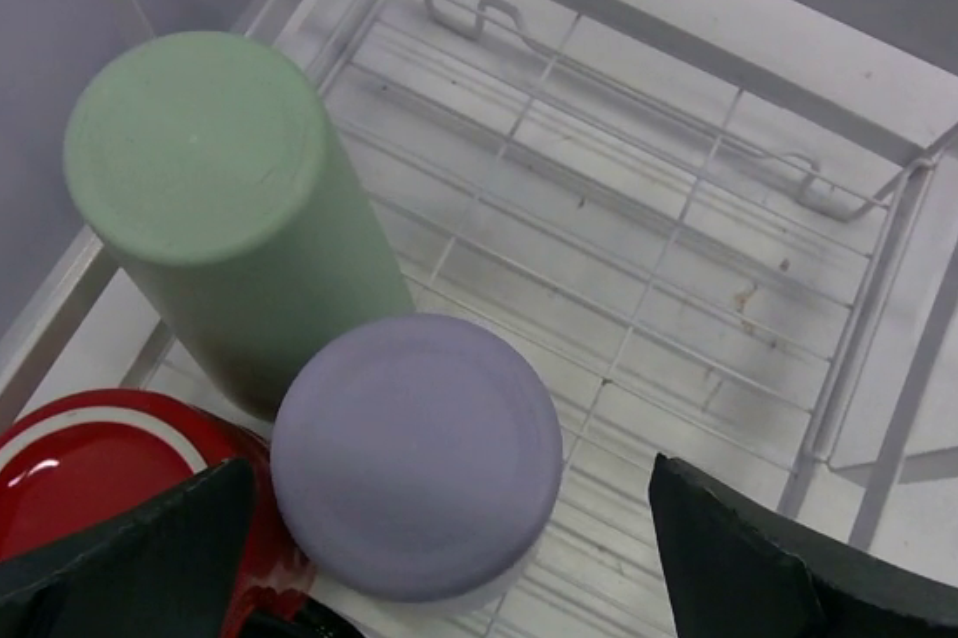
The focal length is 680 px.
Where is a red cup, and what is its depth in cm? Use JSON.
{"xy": [94, 454], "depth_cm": 17.9}
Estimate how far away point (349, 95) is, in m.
0.358
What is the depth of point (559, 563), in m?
0.304
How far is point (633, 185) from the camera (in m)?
0.352
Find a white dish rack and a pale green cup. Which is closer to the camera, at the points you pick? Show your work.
White dish rack: pixel (683, 237), depth ≈ 34.6 cm
Pale green cup: pixel (211, 175), depth ≈ 15.3 cm
Compare the depths: 15.3 < 34.6
Answer: pale green cup
